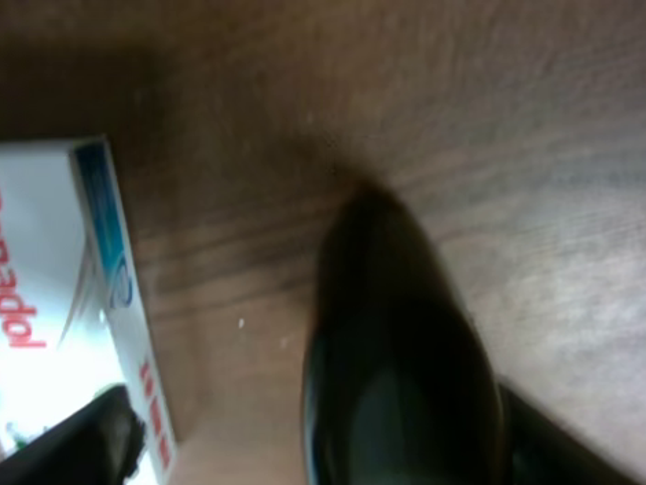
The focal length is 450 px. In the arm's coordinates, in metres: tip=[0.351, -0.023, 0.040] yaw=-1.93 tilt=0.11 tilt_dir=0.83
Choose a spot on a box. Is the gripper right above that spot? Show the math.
Box: pixel (10, 213)
Where the gripper would land: (304, 297)
Offset right in the image ≈ -0.073 m
Offset up in the image ≈ 0.032 m
Image right, in the arm's axes = (cos(yaw), sin(yaw)) = (cos(-1.93), sin(-1.93)) = (-0.352, -0.936)
Image up, in the arm's axes = (-sin(yaw), cos(yaw)) = (0.936, -0.352)
Move = offset right × image right + offset up × image up = -0.073 × (-0.352, -0.936) + 0.032 × (0.936, -0.352) = (0.056, 0.057) m
Target = tip + move = (0.351, -0.023) + (0.056, 0.057) = (0.407, 0.034) m
Length of the move = √(0.056² + 0.057²) = 0.080 m
Lined up (within 0.02 m)? 0.080 ≥ 0.02, so no
